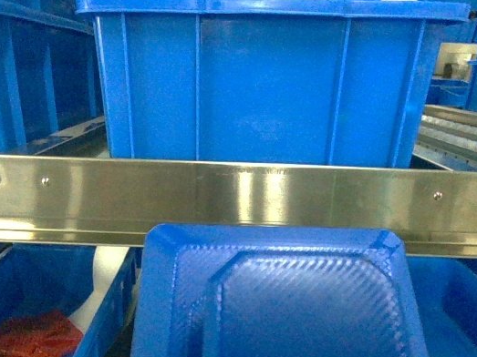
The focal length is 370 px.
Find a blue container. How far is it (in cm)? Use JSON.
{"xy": [241, 78], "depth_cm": 34.1}
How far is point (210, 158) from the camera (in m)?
0.37
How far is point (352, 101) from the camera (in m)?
0.35
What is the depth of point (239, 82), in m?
0.34
